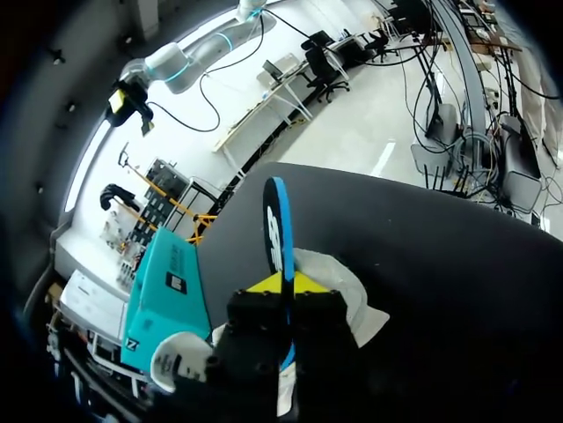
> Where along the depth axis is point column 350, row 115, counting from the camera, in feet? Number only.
6.5
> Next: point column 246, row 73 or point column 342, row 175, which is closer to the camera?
point column 342, row 175
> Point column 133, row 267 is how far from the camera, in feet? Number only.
7.8
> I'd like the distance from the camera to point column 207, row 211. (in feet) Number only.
9.8
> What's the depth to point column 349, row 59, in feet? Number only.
9.2
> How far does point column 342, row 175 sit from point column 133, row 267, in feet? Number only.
12.2
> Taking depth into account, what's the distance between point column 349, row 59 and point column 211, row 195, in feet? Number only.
12.6
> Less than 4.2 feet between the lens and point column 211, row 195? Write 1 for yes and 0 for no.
0
